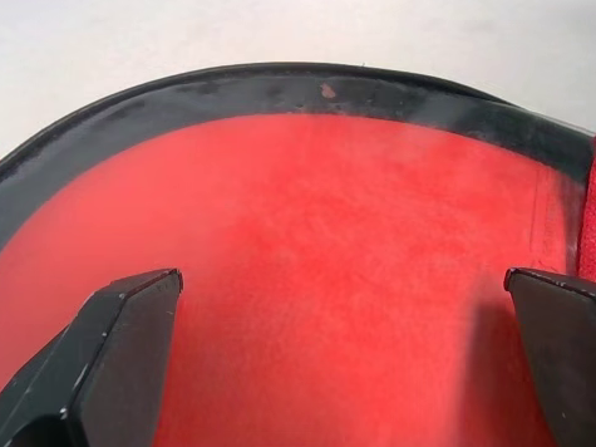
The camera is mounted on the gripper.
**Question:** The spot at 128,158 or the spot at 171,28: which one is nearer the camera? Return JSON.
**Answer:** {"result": "spot at 128,158"}

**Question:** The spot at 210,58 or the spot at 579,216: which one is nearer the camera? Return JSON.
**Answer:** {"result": "spot at 579,216"}

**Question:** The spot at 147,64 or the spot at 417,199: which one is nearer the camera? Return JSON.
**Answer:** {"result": "spot at 417,199"}

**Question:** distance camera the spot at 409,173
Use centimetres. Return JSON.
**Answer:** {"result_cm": 14.1}

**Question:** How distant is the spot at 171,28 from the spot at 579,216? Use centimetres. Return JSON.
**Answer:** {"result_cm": 20.1}

